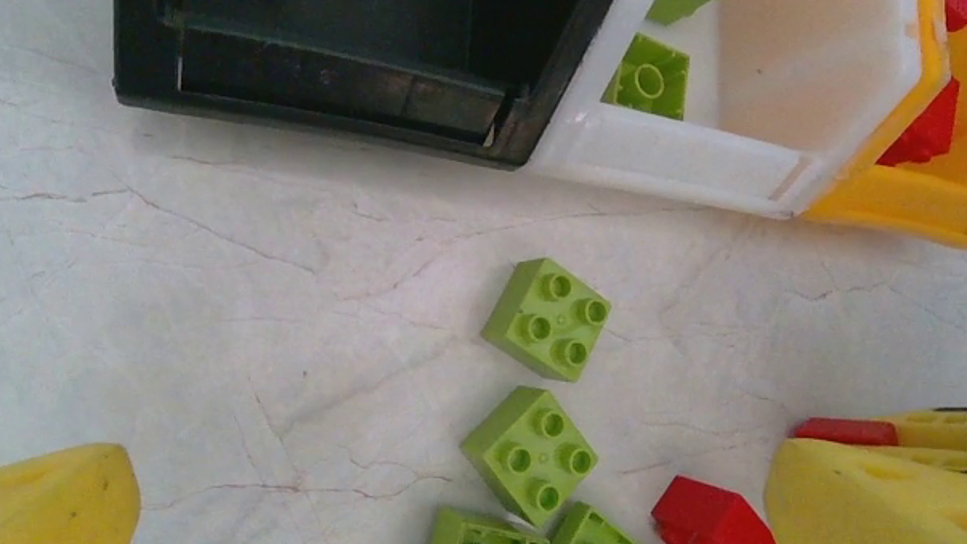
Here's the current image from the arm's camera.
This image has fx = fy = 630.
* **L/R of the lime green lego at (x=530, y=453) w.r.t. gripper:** right
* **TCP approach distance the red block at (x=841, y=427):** 13.3 cm
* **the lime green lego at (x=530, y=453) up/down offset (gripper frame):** 7.5 cm down
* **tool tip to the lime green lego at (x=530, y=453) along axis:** 8.0 cm
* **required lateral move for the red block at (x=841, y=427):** right
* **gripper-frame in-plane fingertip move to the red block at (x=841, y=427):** 16.7 cm right, 11.5 cm down
